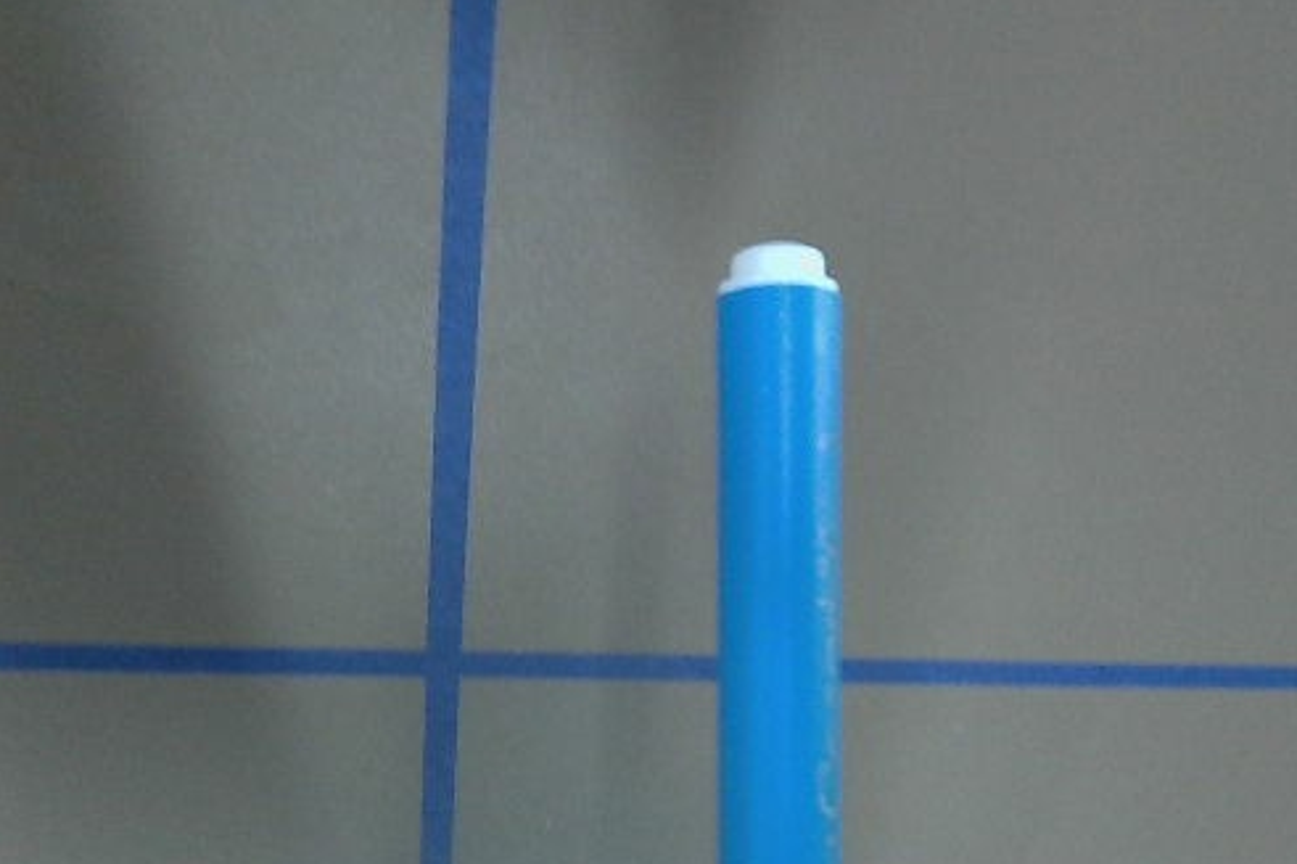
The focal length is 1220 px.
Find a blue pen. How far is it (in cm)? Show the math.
Location: (783, 310)
Edges: (719, 686), (838, 686)
Size in the image = 838 - 719 = 119 px
Physical size ≈ 1.3 cm
Depth = focal length · physical size / size in the image = 1220 · 1.3 / 119 = 13.3 cm
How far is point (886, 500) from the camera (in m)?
0.349
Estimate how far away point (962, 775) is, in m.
0.408
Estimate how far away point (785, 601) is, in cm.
13.1
